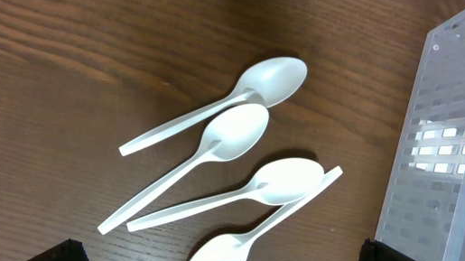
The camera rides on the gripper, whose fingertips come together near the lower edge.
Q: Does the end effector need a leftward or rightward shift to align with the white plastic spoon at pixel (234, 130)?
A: Right, judging by the image.
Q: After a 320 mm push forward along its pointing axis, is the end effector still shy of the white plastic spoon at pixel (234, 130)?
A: no
